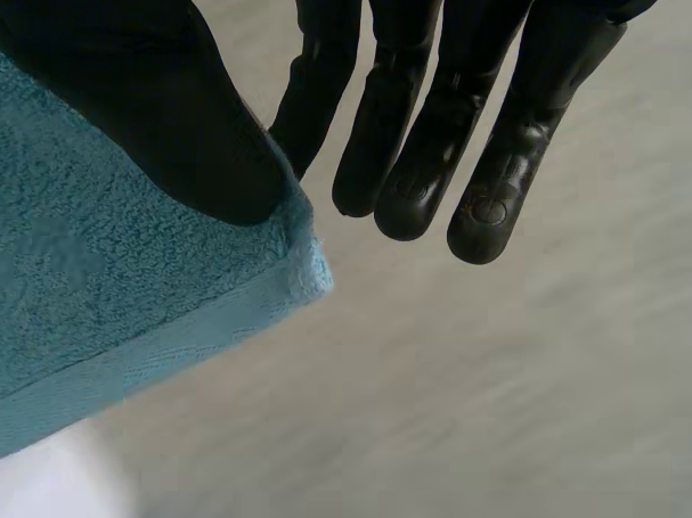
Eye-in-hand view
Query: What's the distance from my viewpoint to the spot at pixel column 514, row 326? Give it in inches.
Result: 23.2 inches.
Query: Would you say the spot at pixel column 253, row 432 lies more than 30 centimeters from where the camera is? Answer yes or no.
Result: Yes.
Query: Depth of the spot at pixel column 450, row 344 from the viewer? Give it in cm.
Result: 58.9 centimeters.
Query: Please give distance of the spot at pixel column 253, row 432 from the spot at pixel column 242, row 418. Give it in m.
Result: 0.025 meters.
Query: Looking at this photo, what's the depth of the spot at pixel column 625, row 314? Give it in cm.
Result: 58.8 centimeters.
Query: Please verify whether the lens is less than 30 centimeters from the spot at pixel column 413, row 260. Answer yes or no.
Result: No.
